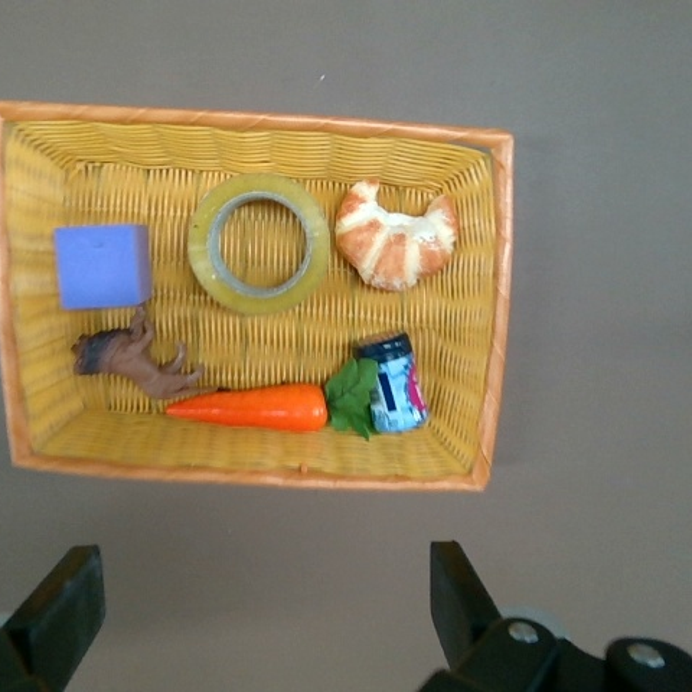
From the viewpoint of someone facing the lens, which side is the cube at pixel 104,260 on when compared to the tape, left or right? right
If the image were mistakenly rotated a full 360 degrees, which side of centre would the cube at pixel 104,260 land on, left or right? left
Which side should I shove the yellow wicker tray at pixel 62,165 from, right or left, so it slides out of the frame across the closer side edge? right
